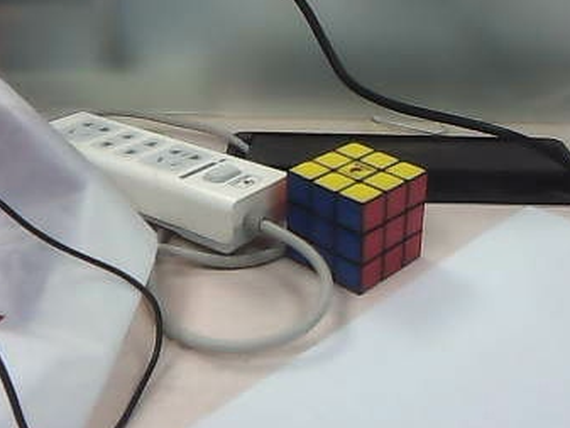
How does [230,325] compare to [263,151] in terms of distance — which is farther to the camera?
[263,151]

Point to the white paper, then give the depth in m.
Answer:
[557, 413], 0.339 m

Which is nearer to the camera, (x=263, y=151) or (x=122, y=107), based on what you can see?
(x=263, y=151)

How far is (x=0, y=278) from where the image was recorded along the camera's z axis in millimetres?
378

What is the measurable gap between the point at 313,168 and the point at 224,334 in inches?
4.06

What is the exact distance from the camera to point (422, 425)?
1.095 feet

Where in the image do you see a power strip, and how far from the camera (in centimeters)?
(176, 178), 44.9 centimeters

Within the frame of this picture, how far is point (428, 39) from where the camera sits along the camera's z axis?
0.612 m

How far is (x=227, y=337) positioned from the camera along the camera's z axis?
0.390 metres

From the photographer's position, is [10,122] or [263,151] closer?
[10,122]

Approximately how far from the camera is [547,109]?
637mm

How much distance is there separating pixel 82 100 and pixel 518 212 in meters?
0.371

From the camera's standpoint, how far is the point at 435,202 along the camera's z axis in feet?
1.684

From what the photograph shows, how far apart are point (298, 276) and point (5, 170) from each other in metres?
0.173

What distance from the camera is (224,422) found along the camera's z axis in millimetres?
338

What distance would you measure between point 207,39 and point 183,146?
0.159 m

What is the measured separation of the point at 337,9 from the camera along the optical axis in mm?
602

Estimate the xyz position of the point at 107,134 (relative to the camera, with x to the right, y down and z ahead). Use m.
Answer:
(-0.118, -0.053, 0.521)

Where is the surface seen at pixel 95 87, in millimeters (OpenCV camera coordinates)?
(-157, -106, 647)
